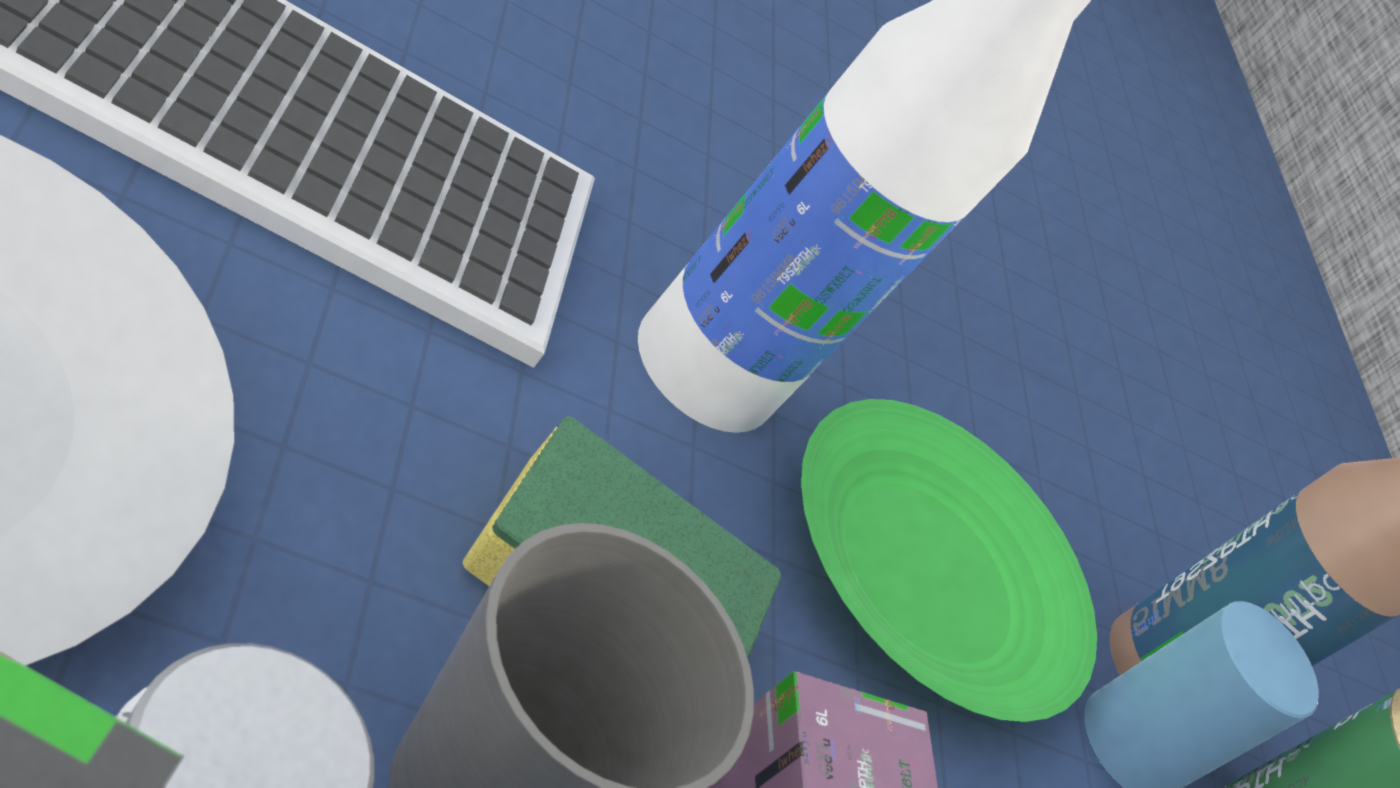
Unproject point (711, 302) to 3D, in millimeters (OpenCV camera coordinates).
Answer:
(5, -40, 643)

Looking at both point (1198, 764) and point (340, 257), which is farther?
point (1198, 764)

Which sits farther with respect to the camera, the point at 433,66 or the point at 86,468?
the point at 433,66

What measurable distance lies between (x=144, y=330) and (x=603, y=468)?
176mm

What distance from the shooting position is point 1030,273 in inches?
36.77

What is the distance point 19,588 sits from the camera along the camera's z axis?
1.456 feet

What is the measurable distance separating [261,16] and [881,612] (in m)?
0.381

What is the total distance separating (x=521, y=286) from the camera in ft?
2.109

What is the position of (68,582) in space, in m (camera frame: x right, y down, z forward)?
(-0.192, 0.057, 0.450)

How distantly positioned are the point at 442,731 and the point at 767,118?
1.700ft

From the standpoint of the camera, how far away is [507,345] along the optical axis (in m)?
0.628

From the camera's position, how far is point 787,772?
0.496 metres

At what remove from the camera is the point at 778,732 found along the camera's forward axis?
509 millimetres

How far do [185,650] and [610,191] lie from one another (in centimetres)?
34.9

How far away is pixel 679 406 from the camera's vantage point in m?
0.673

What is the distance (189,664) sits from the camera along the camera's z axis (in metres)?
0.360

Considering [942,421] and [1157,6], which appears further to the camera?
[1157,6]

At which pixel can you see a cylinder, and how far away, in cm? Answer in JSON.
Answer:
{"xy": [1201, 700], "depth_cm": 64.5}
